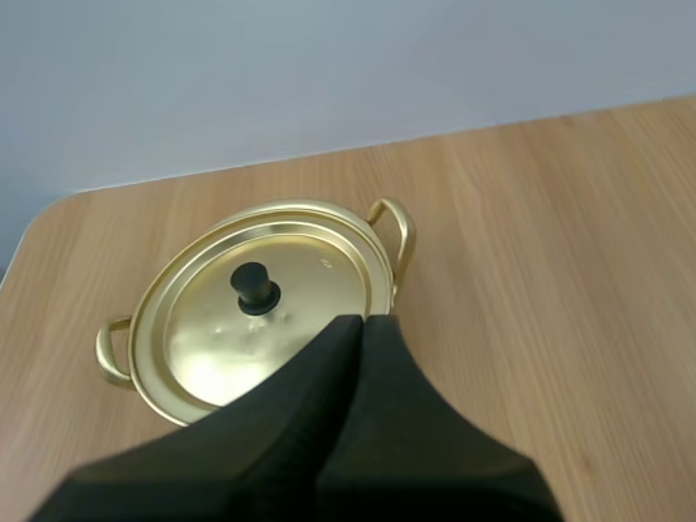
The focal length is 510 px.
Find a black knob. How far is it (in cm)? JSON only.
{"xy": [260, 294], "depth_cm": 31.9}
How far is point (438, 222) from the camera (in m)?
0.457
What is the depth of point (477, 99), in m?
0.500
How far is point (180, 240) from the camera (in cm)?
46.7
